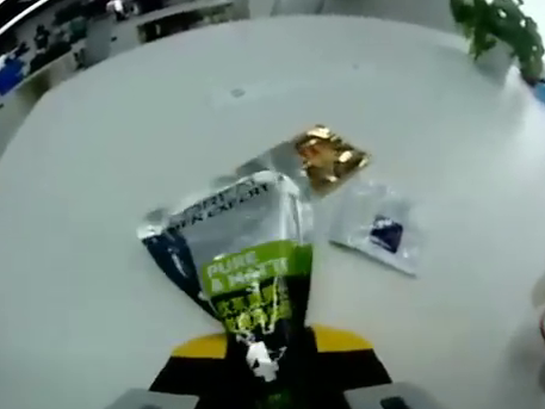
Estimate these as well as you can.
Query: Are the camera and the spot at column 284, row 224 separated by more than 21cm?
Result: no
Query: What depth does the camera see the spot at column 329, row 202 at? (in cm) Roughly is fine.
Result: around 17cm
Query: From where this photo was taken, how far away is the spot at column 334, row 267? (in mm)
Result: around 144mm
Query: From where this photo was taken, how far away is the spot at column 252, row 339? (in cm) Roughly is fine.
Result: around 9cm
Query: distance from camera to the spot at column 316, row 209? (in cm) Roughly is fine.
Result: around 17cm
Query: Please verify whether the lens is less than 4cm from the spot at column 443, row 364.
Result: no
